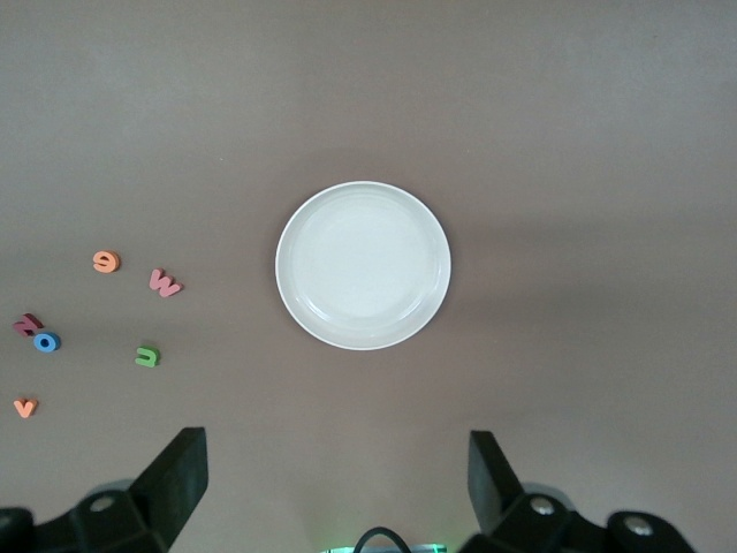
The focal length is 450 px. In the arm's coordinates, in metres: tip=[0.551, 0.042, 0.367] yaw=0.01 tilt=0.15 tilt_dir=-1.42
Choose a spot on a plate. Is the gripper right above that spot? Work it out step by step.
Plate: pixel (362, 252)
Spot straight below the gripper: (351, 246)
Error right in the image ≈ 0.012 m
Error up in the image ≈ -0.008 m
Image right, in the arm's axes = (cos(yaw), sin(yaw)) = (cos(0.01), sin(0.01)) = (1.000, 0.010)
Image up, in the arm's axes = (-sin(yaw), cos(yaw)) = (-0.010, 1.000)
Move = error right × image right + error up × image up = 0.012 × (1.000, 0.010) + (-0.008) × (-0.010, 1.000) = (0.012, -0.008) m
Goal = tip + move = (0.551, 0.042) + (0.012, -0.008) = (0.563, 0.034) m
Distance to move = √(0.012² + (-0.008)²) = 0.014 m
Lined up (within 0.02 m)? 0.014 < 0.02, so yes
